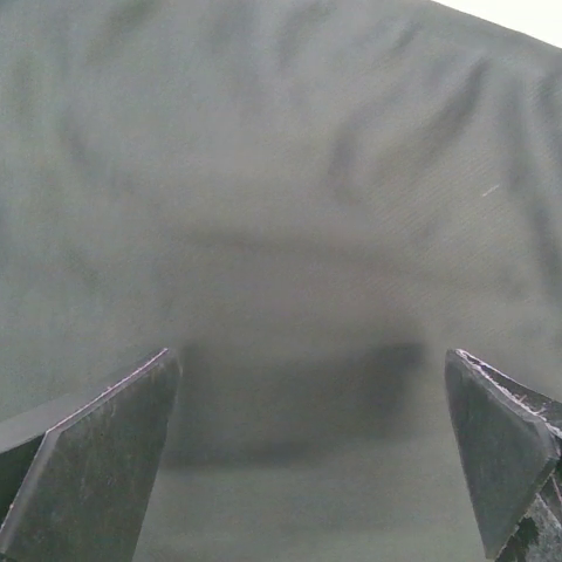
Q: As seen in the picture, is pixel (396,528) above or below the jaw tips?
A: below
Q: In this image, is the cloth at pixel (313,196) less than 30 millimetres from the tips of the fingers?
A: no
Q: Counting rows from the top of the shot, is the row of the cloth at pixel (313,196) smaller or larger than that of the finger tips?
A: smaller
